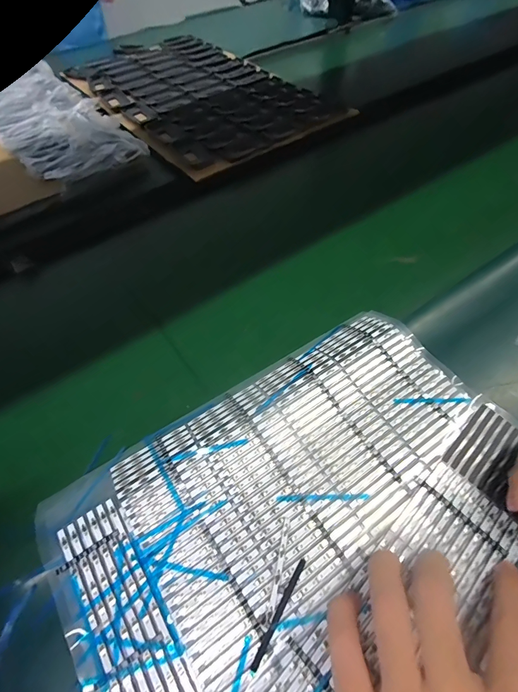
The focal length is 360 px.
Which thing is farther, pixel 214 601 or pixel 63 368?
pixel 63 368

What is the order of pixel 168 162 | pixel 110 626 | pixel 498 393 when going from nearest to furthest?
1. pixel 110 626
2. pixel 498 393
3. pixel 168 162

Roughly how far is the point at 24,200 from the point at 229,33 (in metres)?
0.806

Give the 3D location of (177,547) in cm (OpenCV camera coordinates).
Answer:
(-5.2, 12.8, 23.1)

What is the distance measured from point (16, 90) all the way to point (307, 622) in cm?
81.8

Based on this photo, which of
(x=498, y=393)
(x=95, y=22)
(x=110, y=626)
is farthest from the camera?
(x=95, y=22)

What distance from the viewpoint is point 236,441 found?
0.862 feet

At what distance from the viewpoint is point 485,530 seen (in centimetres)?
23.3

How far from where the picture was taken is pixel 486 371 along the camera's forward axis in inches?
11.82

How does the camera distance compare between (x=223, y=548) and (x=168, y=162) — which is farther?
(x=168, y=162)

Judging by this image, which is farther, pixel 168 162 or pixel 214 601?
pixel 168 162

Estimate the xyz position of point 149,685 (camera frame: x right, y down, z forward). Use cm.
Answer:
(-5.9, 18.3, 19.6)

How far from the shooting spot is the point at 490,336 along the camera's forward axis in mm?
320

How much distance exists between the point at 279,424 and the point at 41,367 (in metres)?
0.212

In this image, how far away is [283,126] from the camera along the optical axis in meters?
0.545

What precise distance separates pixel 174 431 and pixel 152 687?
5.72 inches

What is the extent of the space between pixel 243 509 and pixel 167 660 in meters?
0.087

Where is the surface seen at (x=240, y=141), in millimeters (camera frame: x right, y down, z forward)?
(-26, -290, 516)

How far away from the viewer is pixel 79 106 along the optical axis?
1.785 feet

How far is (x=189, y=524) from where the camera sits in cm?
23.7

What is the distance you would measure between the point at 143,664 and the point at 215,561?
61 mm

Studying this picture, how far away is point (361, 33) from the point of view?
0.827 m

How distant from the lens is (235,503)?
24.4 centimetres
